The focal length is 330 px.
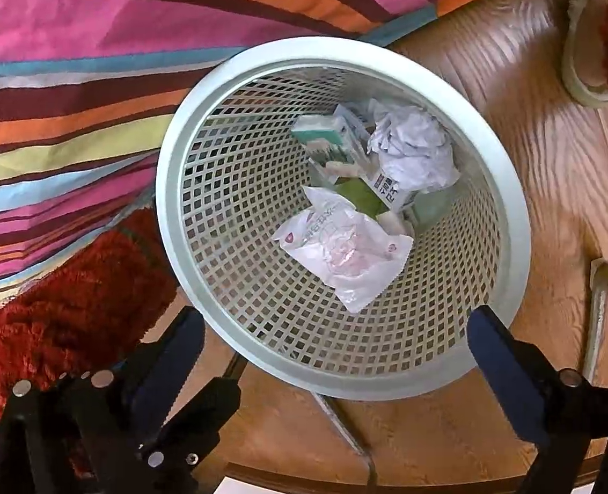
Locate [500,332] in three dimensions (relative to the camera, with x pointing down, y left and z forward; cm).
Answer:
(2.7, -5.8, 8.4)

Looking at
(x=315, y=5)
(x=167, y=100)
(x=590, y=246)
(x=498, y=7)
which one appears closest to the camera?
(x=315, y=5)

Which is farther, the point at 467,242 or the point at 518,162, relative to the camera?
the point at 518,162

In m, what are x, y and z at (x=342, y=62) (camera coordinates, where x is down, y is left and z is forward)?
(-0.082, -0.016, 0.130)

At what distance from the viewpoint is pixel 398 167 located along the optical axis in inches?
9.72

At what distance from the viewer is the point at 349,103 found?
0.317 meters

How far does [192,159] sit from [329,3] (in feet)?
0.463

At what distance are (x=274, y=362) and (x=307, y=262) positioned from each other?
0.100 meters

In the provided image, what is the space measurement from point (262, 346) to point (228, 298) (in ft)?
0.162

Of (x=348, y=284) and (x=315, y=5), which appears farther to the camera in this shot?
(x=348, y=284)

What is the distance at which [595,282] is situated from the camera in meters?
0.291

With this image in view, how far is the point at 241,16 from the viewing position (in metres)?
0.110

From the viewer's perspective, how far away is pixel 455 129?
0.125m

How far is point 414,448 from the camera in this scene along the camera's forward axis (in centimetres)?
60.0

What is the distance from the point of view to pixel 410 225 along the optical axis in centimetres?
31.9

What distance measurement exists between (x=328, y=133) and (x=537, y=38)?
25.5 cm

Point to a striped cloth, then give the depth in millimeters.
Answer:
(118, 24), 77 millimeters

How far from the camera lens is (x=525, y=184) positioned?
0.307 meters
